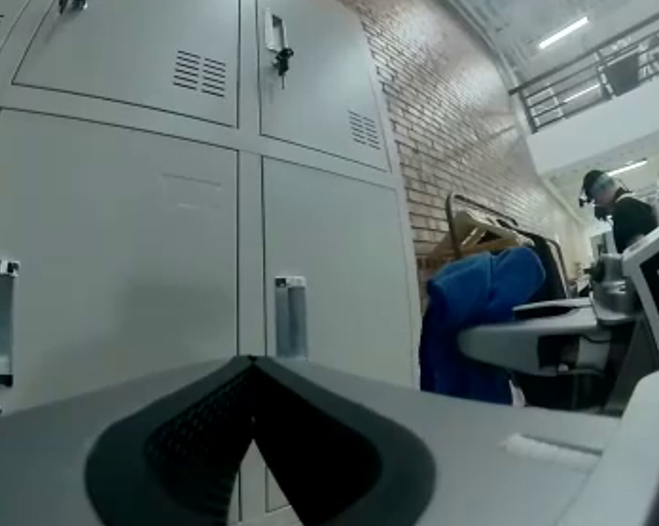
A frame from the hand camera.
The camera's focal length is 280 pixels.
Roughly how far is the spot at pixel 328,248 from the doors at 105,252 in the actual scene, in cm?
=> 25.9 centimetres.
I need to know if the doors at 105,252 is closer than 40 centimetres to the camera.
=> Yes.
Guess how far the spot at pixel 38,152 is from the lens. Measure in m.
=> 0.159 metres.
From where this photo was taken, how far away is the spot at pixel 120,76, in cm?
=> 21.2 centimetres.
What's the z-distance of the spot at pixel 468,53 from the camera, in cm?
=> 318.4 centimetres.
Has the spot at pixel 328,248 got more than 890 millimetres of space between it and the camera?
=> No.
